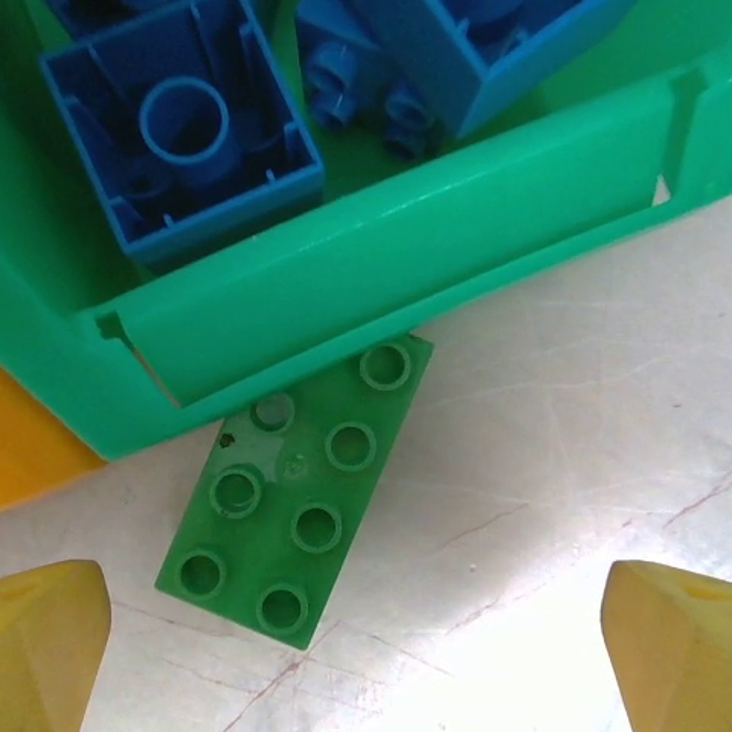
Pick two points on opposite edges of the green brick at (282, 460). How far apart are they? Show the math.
Actual size ≈ 3.3 cm
Endpoints: (219, 434), (369, 498)
Apparent size = √((369 − 219)² + (498 − 434)²) = 163 px
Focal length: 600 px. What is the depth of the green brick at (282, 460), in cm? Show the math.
Depth = focal length × actual size / apparent size = 600 × 3.3 / 163 = 12.1 cm
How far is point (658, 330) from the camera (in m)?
0.134
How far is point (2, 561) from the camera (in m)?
0.130
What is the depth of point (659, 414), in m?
0.134
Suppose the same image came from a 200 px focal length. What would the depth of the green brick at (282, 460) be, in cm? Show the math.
Depth = focal length × actual size / apparent size = 200 × 3.3 / 163 = 4.0 cm
